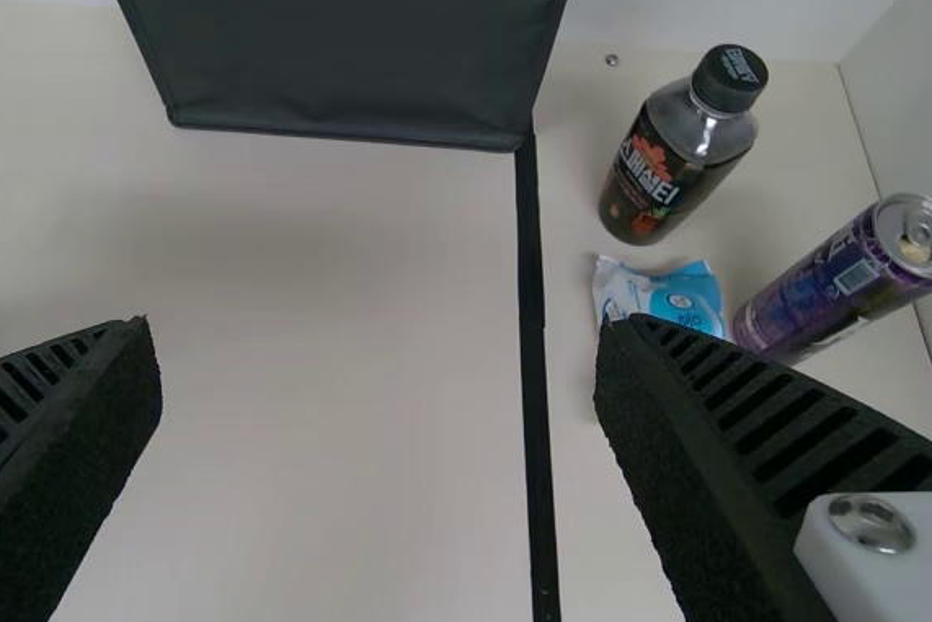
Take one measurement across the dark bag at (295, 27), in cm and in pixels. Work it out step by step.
True size: about 28.7 cm
Endpoints: (129, 27), (557, 27)
Apparent size = 557 - 129 = 428 px
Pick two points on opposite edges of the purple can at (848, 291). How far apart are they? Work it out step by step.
True size: about 5.6 cm
Endpoints: (823, 242), (865, 323)
Apparent size = sqrt((865 - 823)^2 + (323 - 242)^2) = 91 px
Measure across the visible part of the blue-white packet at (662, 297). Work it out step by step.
True size: about 8.7 cm
Endpoints: (593, 294), (722, 300)
Apparent size = sqrt((722 - 593)^2 + (300 - 294)^2) = 129 px
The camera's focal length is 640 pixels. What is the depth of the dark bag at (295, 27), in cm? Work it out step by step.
Depth = focal length * true size / apparent size = 640 * 28.7 / 428 = 42.9 cm
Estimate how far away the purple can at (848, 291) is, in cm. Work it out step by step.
Depth = focal length * true size / apparent size = 640 * 5.6 / 91 = 39.4 cm
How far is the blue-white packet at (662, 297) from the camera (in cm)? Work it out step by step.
Depth = focal length * true size / apparent size = 640 * 8.7 / 129 = 43.2 cm
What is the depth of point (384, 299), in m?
0.47
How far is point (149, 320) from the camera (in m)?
0.45
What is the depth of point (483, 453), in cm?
43.0
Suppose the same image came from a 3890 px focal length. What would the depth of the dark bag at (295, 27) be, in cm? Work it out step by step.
Depth = focal length * true size / apparent size = 3890 * 28.7 / 428 = 260.8 cm
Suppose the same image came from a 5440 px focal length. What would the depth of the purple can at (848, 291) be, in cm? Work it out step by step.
Depth = focal length * true size / apparent size = 5440 * 5.6 / 91 = 334.8 cm
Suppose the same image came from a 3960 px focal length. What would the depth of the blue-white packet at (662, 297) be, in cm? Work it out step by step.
Depth = focal length * true size / apparent size = 3960 * 8.7 / 129 = 267.1 cm
